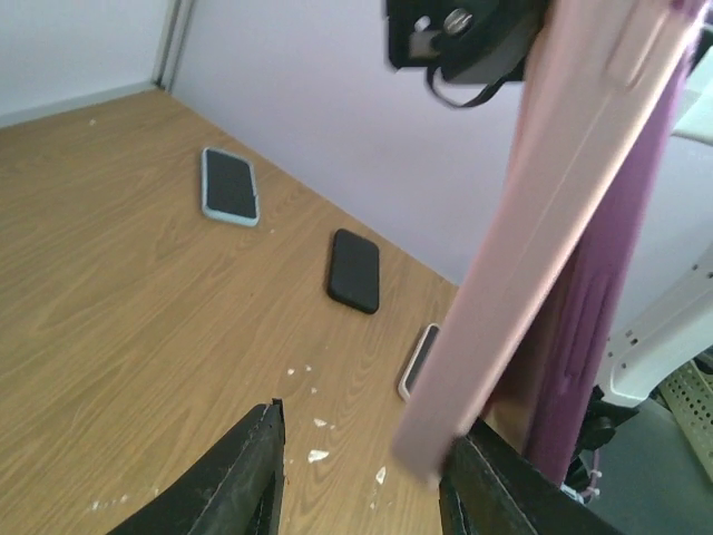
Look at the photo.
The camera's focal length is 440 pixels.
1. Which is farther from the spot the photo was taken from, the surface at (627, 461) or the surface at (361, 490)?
surface at (627, 461)
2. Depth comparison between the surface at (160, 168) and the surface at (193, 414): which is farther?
surface at (160, 168)
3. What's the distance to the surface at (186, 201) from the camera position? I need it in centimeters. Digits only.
56.5
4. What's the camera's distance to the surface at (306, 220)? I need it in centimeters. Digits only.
67.1
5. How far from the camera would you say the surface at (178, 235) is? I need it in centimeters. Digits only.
51.8
